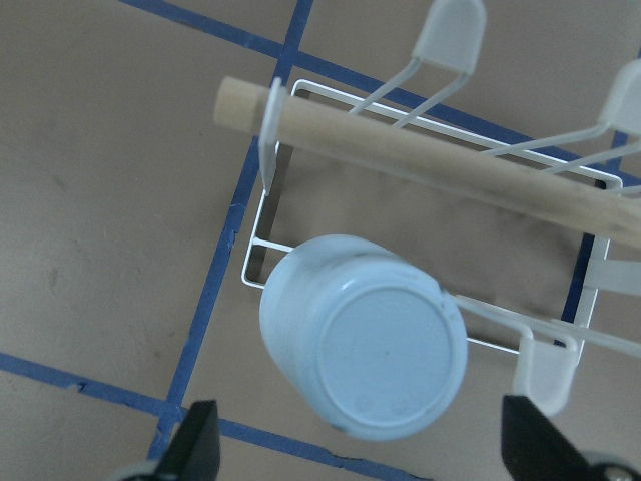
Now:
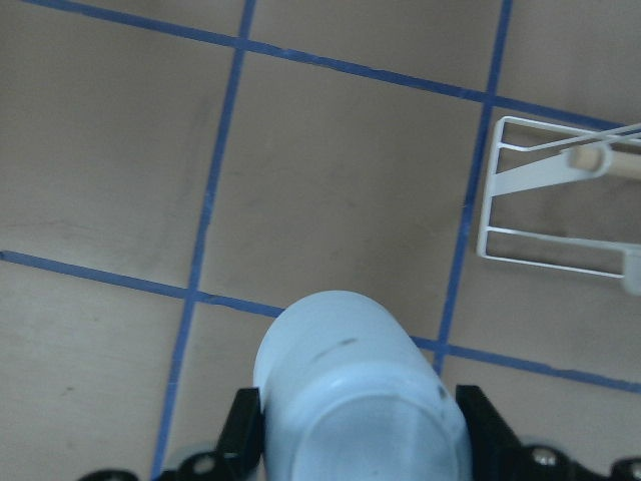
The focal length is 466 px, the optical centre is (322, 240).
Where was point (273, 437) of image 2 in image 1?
moved
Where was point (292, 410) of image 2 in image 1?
moved
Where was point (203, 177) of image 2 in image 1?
out of view
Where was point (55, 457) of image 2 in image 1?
out of view
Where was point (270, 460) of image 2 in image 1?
moved
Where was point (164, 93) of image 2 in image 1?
out of view
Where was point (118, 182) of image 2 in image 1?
out of view
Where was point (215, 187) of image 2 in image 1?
out of view
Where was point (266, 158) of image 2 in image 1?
out of view
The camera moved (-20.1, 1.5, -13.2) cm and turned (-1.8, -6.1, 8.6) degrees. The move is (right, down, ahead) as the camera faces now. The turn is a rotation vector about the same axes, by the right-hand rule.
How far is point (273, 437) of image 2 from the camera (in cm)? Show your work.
Match in image 1: it moved, so can't triangulate
Depth ≈ 13.7 cm
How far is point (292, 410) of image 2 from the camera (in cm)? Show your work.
Match in image 1: it moved, so can't triangulate
Depth ≈ 13.5 cm
